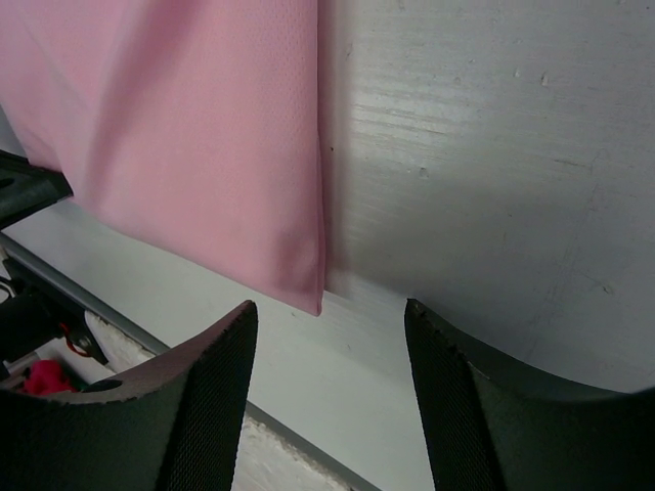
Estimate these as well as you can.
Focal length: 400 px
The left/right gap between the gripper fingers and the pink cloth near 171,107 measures seven centimetres to the left.
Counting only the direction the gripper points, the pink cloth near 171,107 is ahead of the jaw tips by seven centimetres.
